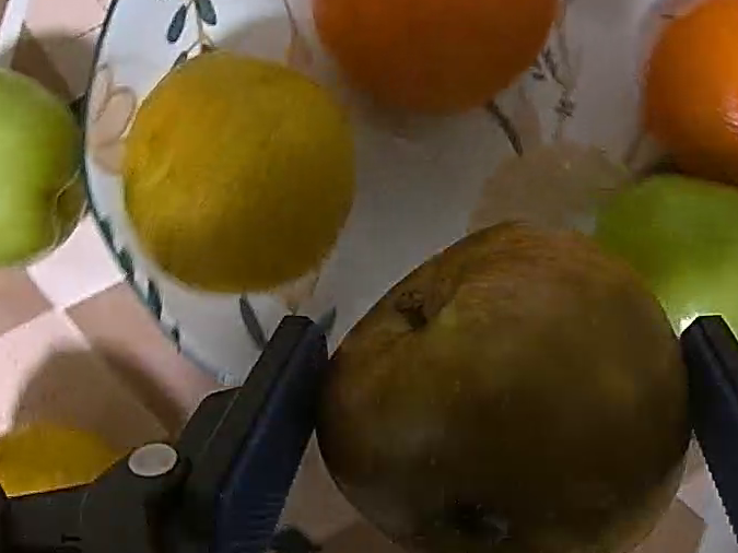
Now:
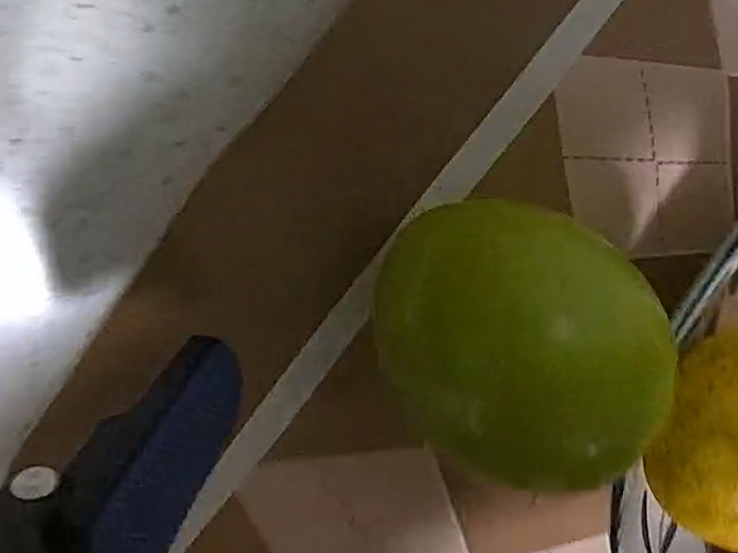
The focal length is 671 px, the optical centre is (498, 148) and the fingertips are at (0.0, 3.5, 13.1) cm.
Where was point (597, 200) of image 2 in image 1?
[82, 63]
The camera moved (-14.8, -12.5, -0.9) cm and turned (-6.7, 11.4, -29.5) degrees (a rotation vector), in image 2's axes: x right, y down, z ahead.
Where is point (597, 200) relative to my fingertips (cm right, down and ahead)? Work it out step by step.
Same point in image 1: (82, 63)
Lens distortion: too large to triangulate
Depth by eye ≈ 15.4 cm
Right of the camera = (x - centre x) × depth / focal length = (597 - 498) × 15.4 / 671 = 2.3 cm
Down from the camera = (y - centre y) × depth / focal length = (200 - 148) × 15.4 / 671 = 1.2 cm
From the fingertips = (right, down, depth) - fingertips = (2.3, 1.2, 15.4) - (0.0, 3.5, 13.1) = (2.3, -2.3, 2.3) cm
Between the fingers? no
